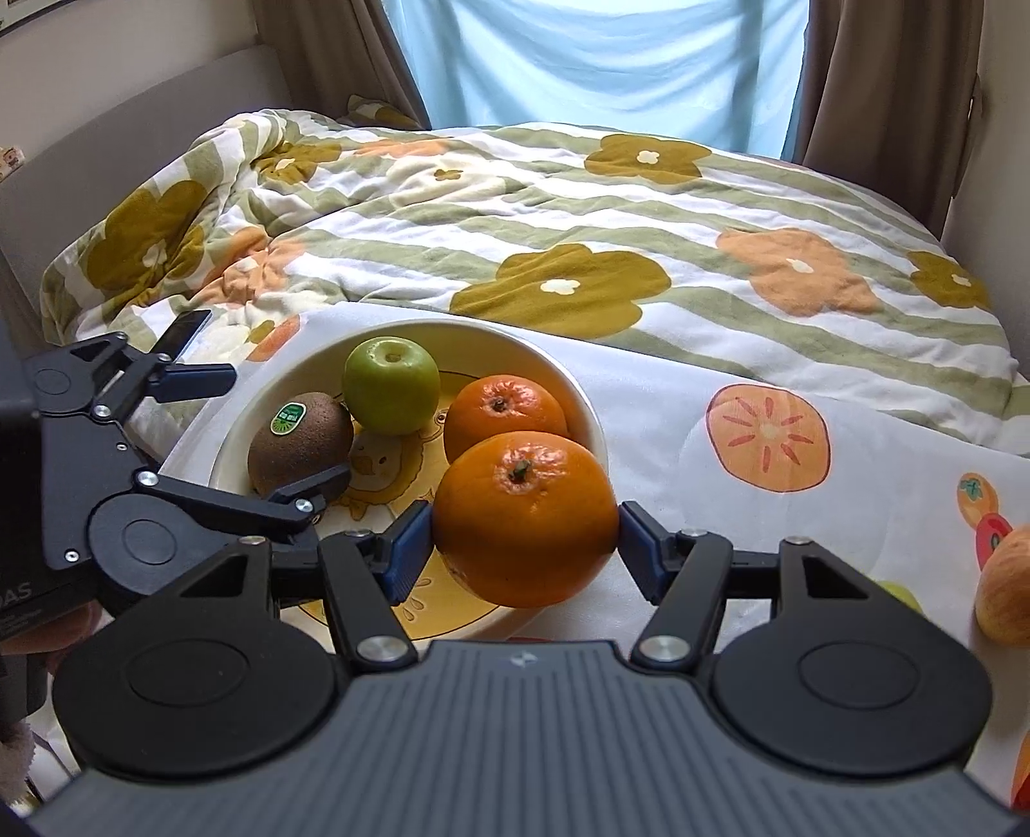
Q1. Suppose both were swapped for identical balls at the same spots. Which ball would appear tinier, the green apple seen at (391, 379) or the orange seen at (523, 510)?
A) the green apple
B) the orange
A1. A)

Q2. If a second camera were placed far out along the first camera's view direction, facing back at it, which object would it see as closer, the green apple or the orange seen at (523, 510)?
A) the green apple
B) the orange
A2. A)

